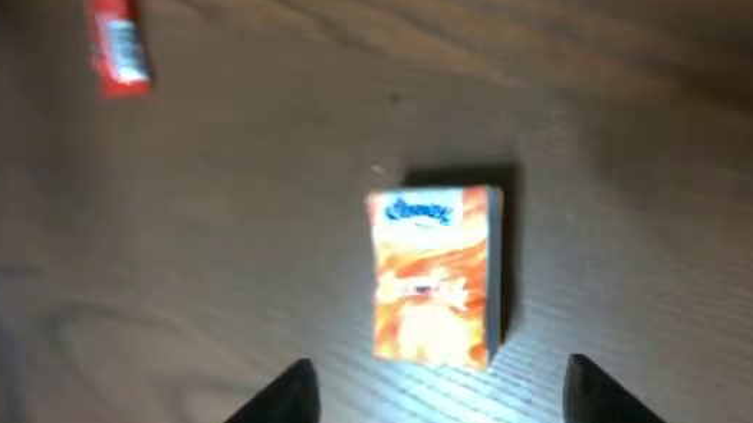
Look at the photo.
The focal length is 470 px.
I want to add a text label beside the thin red packet at pixel (118, 58) on its side facing the gripper. Should it go to the left or right of the thin red packet at pixel (118, 58)? Format: JSON
Answer:
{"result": "right"}
Compared with the left side of the image, does the right side show less or more of the thin red packet at pixel (118, 58)? Format: JSON
Answer:
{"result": "less"}
